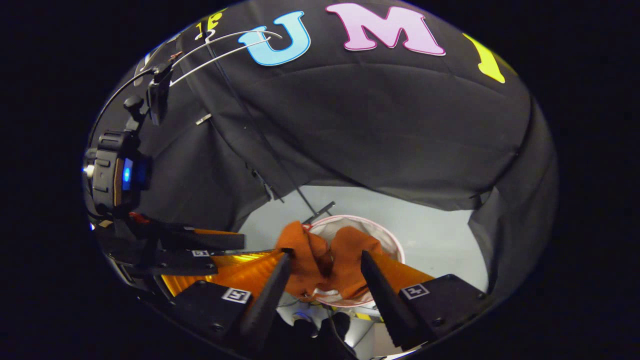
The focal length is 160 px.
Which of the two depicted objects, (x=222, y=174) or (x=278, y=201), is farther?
(x=278, y=201)

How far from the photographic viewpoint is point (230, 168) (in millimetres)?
1005

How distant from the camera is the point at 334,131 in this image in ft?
2.345

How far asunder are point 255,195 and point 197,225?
0.607m

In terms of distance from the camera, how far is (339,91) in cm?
52.5

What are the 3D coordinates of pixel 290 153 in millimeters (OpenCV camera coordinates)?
(-190, -217, 973)

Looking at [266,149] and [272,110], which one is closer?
[272,110]

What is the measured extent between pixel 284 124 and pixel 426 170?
79.0 cm

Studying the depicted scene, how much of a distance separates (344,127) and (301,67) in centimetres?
36.4

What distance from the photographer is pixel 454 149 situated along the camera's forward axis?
0.506m

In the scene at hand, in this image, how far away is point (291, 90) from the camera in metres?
0.578

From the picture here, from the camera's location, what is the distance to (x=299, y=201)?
118.7 cm

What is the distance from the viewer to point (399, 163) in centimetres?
72.6

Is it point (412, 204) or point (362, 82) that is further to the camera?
point (412, 204)

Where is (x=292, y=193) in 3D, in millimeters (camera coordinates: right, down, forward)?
(-229, 86, 1255)

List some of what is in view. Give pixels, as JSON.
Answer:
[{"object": "garment", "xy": [325, 265]}, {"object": "bare white wire hanger", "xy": [220, 47]}, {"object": "hamper", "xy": [390, 240]}]

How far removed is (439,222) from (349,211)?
23.79 inches

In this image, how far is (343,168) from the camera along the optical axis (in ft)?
3.008
